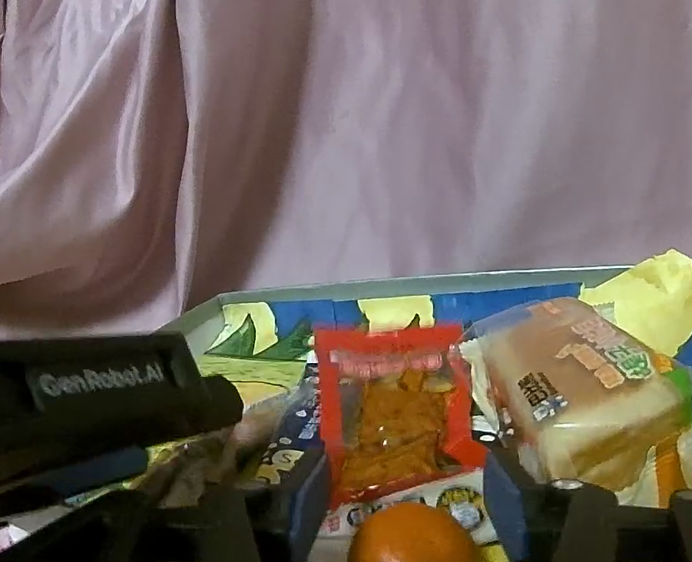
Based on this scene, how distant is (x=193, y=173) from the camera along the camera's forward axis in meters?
0.422

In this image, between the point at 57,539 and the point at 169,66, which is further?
the point at 169,66

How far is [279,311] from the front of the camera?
0.421m

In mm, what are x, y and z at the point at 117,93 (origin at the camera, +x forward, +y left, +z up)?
(410, 184, 150)

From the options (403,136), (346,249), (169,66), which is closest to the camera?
(169,66)

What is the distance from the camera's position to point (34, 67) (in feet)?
1.525

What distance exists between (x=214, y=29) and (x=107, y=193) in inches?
5.82

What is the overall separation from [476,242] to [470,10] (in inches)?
7.21

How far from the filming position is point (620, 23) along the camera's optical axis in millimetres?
341

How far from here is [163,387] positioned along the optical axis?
0.405ft

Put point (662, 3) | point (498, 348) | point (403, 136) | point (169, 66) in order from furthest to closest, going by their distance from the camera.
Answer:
point (403, 136) > point (169, 66) > point (662, 3) > point (498, 348)

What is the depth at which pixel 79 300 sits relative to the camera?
444 millimetres

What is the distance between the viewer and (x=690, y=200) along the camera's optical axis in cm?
38.5

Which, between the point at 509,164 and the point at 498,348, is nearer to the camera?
the point at 498,348

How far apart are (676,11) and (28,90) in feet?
1.839

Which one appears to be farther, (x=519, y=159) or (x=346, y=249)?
(x=346, y=249)

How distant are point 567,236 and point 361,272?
17.6 centimetres

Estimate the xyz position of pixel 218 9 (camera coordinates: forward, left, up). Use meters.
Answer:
(0.392, 0.101, 0.207)

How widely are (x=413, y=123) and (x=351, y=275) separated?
14.0 cm

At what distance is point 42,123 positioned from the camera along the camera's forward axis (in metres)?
0.456

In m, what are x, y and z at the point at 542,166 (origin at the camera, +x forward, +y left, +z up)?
(0.399, -0.144, 0.087)

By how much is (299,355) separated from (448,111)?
217mm

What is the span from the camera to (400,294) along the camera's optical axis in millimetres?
381
